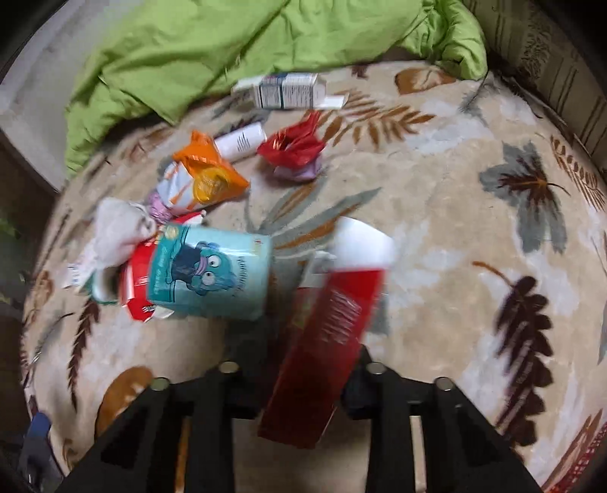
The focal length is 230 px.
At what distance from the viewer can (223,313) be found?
0.134 m

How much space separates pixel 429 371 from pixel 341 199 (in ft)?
0.429

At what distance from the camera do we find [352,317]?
3.01 inches

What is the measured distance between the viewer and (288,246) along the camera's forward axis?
0.161 m

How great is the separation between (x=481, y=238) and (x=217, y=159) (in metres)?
0.204

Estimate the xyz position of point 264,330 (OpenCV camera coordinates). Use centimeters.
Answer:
(-2.1, 4.2, 13.9)

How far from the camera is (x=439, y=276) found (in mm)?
126

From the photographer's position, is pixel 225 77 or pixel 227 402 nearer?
pixel 227 402

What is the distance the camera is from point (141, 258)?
0.153 metres

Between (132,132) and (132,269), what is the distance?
0.397 meters

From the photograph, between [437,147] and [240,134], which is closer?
[437,147]

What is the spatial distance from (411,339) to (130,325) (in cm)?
21.6

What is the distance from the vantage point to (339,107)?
22.9cm

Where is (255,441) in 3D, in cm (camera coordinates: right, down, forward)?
(-2.6, 10.6, 10.5)

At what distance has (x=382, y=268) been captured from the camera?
0.272 ft

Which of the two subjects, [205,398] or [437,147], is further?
[437,147]

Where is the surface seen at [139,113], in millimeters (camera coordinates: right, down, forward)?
(-291, -269, 284)

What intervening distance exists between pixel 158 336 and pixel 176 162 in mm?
137

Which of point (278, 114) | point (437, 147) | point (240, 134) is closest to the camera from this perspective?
point (437, 147)

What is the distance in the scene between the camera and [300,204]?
0.571 ft

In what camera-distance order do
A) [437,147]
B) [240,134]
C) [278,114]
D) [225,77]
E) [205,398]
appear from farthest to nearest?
[225,77], [278,114], [240,134], [437,147], [205,398]

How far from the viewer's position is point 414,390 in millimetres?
69

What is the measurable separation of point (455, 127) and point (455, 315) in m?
0.205
